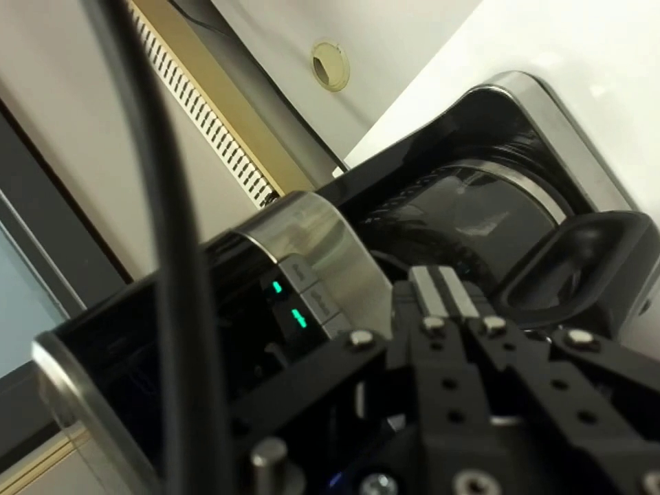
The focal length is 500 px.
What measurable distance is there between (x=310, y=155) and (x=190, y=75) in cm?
20.1

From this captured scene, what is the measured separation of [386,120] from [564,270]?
0.880 feet

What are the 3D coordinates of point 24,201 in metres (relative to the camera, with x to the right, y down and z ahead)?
(-0.358, -0.054, 0.601)

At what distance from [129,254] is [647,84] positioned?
1.794 ft

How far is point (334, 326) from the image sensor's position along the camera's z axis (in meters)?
0.211

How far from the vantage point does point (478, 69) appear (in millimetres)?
409

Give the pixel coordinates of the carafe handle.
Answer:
(588, 267)

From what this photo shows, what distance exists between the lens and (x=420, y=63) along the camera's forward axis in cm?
59.5

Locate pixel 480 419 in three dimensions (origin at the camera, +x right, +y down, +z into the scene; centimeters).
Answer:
(2.6, 3.0, 8.8)

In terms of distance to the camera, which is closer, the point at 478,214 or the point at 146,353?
the point at 146,353

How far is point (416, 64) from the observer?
59.9 centimetres

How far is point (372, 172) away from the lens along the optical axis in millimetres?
366

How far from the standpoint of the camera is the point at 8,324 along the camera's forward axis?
0.669 meters

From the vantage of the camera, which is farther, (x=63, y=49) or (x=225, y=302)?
(x=63, y=49)

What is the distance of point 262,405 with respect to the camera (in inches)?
3.79

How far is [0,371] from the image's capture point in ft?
2.140

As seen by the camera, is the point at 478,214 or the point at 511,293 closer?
the point at 511,293
